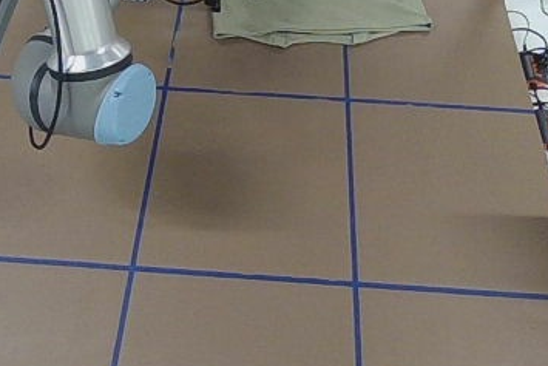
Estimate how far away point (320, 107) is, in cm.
122.9
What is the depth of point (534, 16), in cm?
153.4
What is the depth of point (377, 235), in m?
1.059
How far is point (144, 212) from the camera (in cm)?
108.7
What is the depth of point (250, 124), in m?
1.201
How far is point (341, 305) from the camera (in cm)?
98.6
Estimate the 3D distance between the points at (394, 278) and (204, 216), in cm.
36.2
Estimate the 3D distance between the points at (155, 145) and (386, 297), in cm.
52.8
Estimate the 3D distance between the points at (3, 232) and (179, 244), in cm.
32.9
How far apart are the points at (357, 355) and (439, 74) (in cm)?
64.2
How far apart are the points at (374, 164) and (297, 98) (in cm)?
21.9
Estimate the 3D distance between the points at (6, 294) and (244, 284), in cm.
41.6
